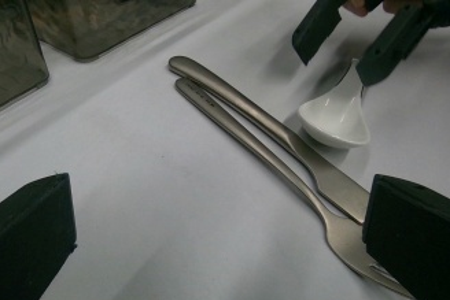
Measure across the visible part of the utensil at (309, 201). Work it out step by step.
True size ≈ 16.7 cm
Endpoints: (186, 78), (403, 295)
Size in the image = √((403 - 186)² + (295 - 78)²) = 307 px
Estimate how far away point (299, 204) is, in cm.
15.0
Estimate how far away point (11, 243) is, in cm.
6.2
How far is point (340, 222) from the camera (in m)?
0.143
